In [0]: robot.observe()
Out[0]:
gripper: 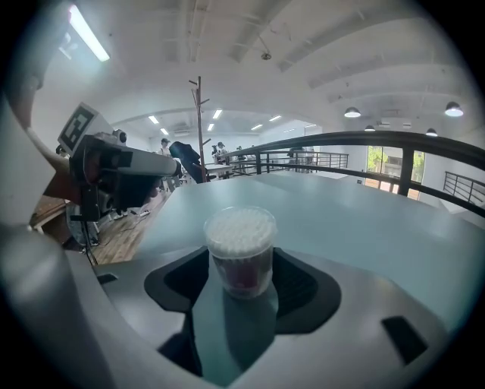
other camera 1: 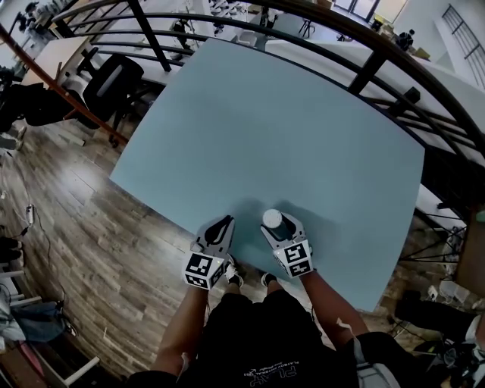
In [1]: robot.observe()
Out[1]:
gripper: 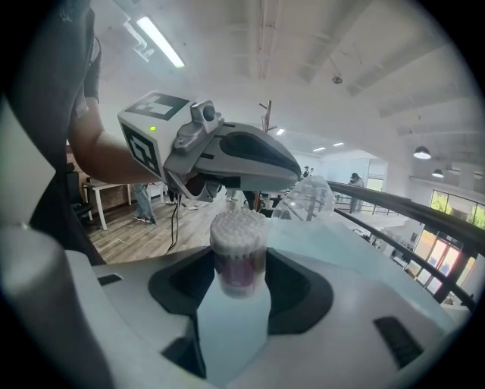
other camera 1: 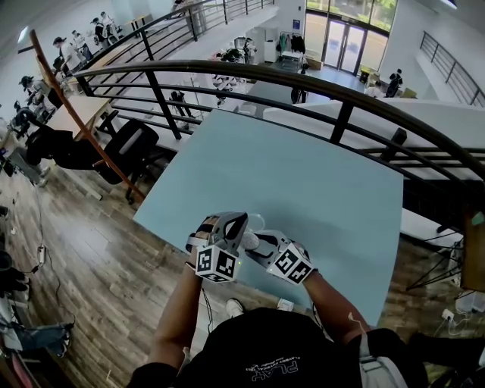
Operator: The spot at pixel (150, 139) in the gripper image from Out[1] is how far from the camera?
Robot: About 3.0 inches.
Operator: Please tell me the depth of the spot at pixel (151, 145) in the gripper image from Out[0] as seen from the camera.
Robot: About 200.5 inches.
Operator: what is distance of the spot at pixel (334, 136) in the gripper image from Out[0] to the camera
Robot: About 22.0 inches.
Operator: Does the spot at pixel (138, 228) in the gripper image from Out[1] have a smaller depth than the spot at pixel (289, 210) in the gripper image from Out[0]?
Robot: No.
